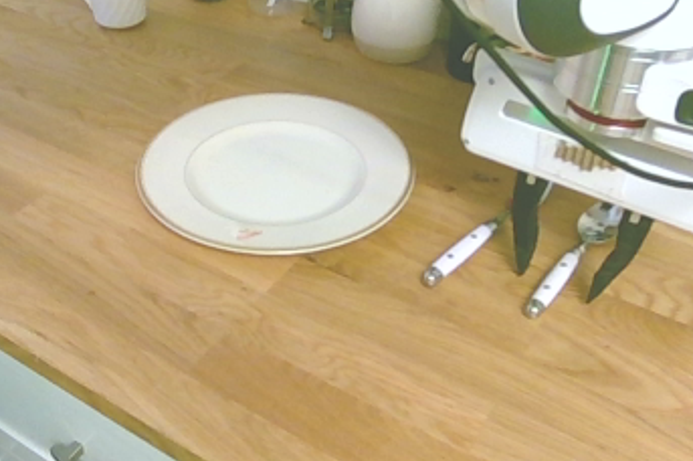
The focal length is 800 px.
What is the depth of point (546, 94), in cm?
54.8
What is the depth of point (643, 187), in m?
0.536
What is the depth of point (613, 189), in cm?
55.0
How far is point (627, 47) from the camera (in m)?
0.474
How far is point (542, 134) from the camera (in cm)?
56.5
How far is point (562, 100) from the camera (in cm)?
54.3
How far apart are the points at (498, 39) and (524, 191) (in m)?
0.117
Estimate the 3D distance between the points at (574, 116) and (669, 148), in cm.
6.4
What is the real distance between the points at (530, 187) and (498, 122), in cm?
5.7
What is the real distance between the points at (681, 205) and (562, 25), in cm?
19.0
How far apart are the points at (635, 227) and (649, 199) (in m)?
0.031
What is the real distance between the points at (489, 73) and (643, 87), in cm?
11.4
